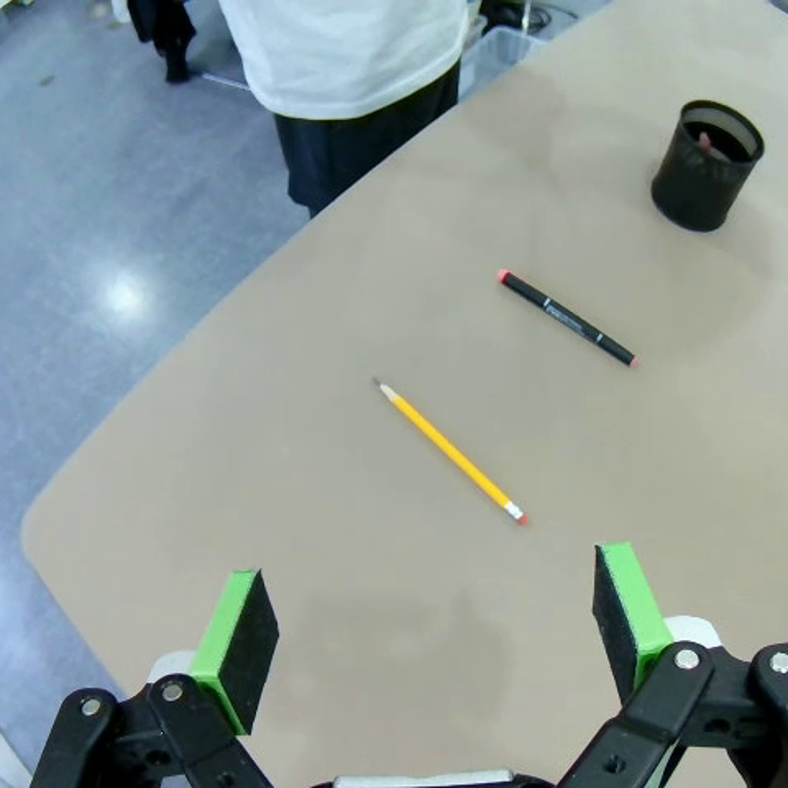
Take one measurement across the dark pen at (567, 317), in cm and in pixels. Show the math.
True span ≈ 13.4 cm
Edges: (499, 273), (634, 362)
Span in the image = √((634 − 499)² + (362 − 273)²) = 162 px
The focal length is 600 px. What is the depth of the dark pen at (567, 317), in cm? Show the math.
Depth = focal length × true span / span in the image = 600 × 13.4 / 162 = 49.6 cm
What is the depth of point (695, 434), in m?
0.45
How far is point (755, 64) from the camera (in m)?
0.61
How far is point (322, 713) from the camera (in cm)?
38.4
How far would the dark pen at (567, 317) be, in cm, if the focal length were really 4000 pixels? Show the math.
Depth = focal length × true span / span in the image = 4000 × 13.4 / 162 = 330.9 cm
